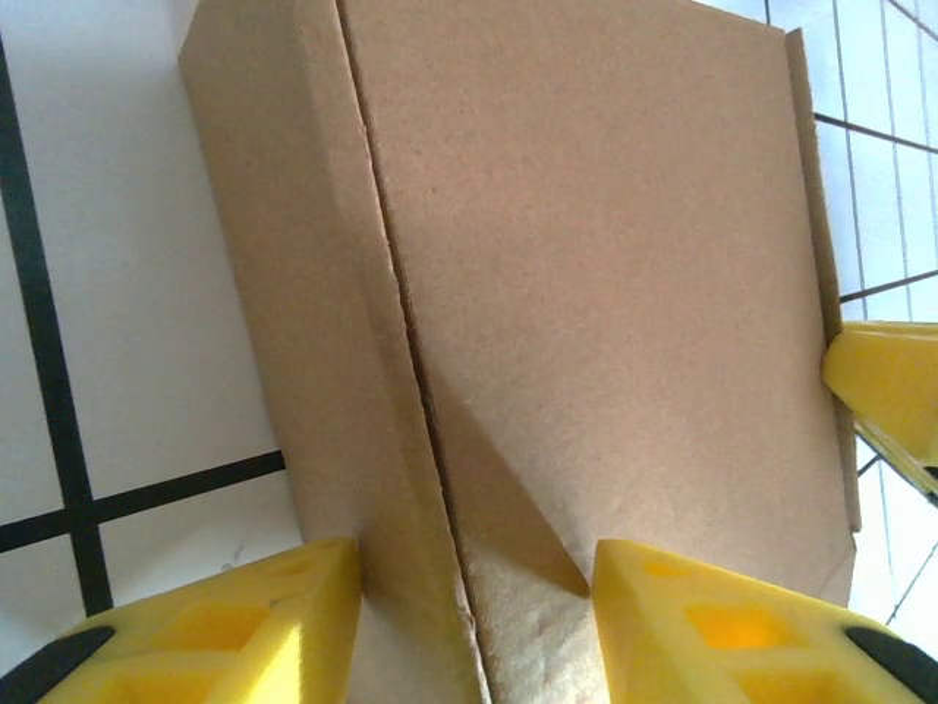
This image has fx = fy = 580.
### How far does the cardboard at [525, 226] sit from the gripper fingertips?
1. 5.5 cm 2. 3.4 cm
1

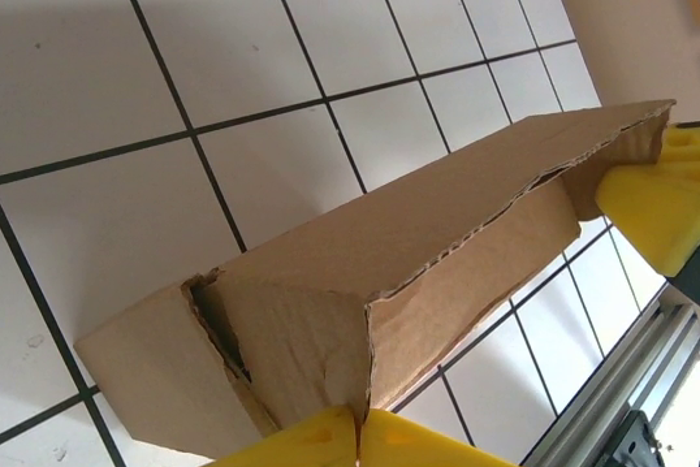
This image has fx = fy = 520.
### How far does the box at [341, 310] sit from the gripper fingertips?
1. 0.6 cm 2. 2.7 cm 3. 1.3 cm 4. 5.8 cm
2

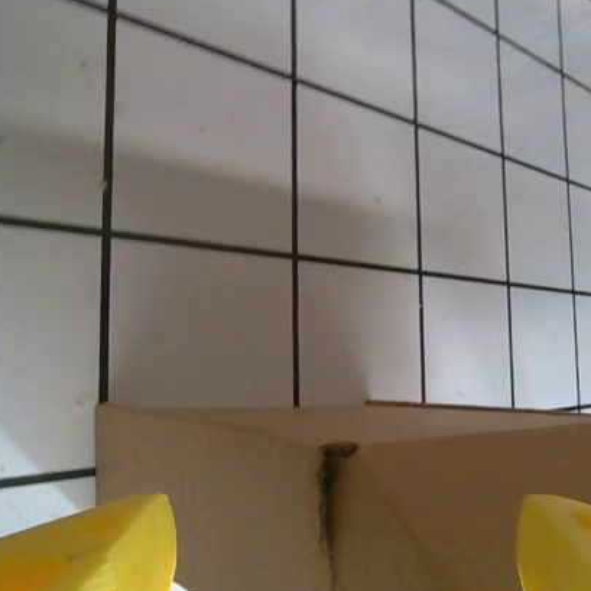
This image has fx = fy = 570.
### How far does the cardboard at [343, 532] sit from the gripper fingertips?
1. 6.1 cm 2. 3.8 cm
2

